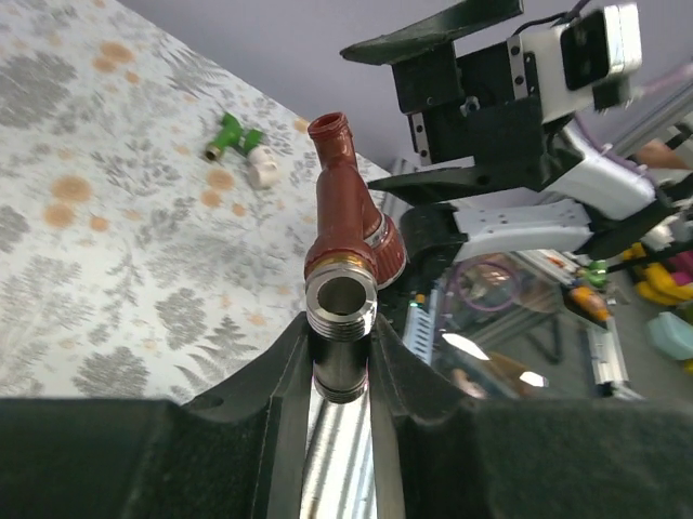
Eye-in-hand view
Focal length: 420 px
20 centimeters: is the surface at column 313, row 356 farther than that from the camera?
no
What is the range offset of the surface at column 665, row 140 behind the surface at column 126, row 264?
32.3 centimeters
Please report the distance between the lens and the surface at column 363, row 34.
69.9 centimeters
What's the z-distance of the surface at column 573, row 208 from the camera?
57.6 centimeters
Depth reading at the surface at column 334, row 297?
13.2 centimeters
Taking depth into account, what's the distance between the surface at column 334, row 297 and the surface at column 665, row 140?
92.3 centimeters
